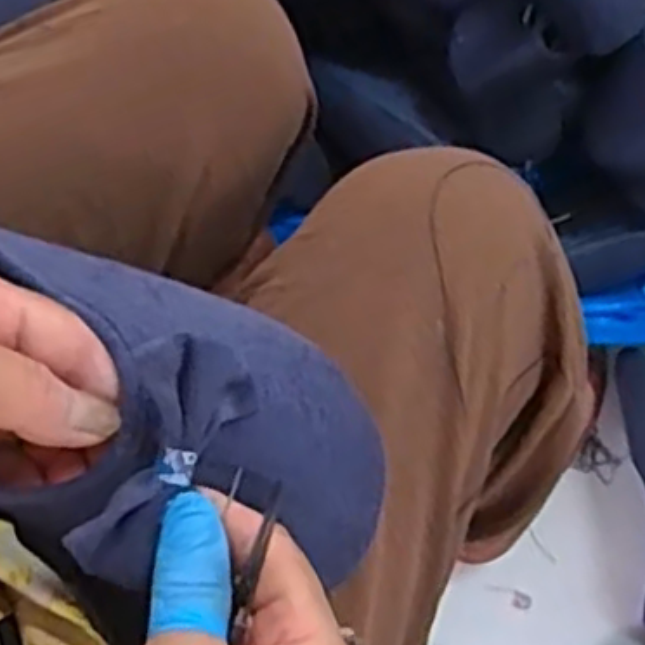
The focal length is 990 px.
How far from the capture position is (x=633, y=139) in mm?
734

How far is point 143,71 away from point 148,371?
0.15m

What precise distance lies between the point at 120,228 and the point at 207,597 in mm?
167

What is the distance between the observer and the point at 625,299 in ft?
2.72

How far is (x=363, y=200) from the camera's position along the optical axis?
388mm

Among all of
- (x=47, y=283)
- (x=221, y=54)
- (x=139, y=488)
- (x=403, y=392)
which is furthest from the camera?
(x=221, y=54)

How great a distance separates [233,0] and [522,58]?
0.34m

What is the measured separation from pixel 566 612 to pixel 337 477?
1.870ft

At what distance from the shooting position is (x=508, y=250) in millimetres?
376

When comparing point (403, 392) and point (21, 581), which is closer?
point (21, 581)

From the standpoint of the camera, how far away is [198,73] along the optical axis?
1.261 feet

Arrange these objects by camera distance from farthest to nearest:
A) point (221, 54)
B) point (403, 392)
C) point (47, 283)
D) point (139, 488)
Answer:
1. point (221, 54)
2. point (403, 392)
3. point (47, 283)
4. point (139, 488)

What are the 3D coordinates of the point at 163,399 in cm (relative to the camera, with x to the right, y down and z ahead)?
(-4.5, 2.2, 28.0)

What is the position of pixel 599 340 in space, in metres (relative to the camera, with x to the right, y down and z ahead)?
(0.220, 0.014, 0.790)

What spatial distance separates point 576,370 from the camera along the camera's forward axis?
1.381 ft

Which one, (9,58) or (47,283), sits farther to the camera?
(9,58)

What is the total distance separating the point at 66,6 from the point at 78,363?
171 millimetres

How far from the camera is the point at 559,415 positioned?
432 millimetres

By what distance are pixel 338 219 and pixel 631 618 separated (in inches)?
22.26

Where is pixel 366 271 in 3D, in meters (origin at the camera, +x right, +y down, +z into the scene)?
(0.016, -0.019, 0.367)

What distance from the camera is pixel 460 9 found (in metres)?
0.72

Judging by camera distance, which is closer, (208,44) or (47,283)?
(47,283)

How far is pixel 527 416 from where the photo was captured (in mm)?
424
